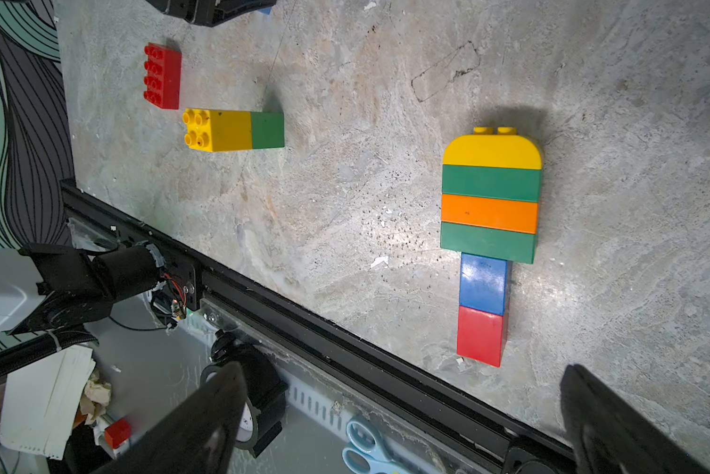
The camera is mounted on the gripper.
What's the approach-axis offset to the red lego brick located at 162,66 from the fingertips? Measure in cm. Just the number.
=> 32.8
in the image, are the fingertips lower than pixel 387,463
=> no
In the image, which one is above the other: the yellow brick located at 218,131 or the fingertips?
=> the yellow brick located at 218,131
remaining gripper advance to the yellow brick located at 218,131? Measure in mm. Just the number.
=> 199
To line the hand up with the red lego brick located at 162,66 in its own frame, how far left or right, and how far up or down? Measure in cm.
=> 27.5 left, 5.6 up
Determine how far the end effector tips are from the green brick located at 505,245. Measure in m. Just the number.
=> 0.138
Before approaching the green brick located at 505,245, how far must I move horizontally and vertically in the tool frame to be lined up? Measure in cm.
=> 6.9 right, 3.0 down
